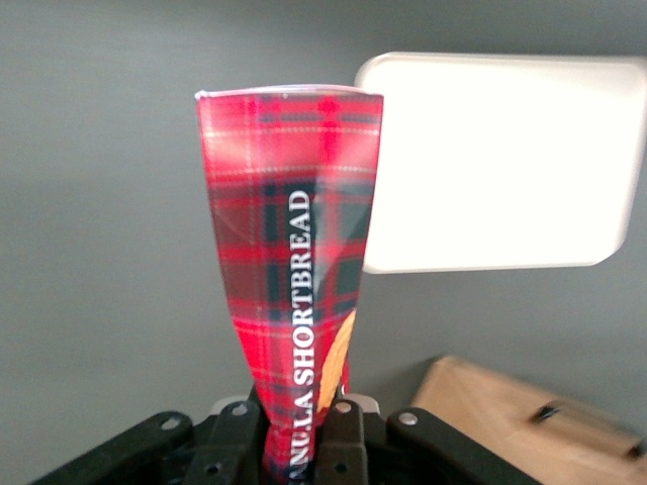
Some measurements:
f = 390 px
am i right that point [425, 86] is further from camera than point [279, 106]
Write 1 for yes and 0 for no.
1

Which one is farther, camera-wise: the box at [294, 274] or point [126, 358]?
point [126, 358]

What distance separates point [557, 82] from the camera in cm? Leave out the unit.
48.5

From where this photo was taken, how far away is point [221, 181] in cm? Leave out the unit.
8.7

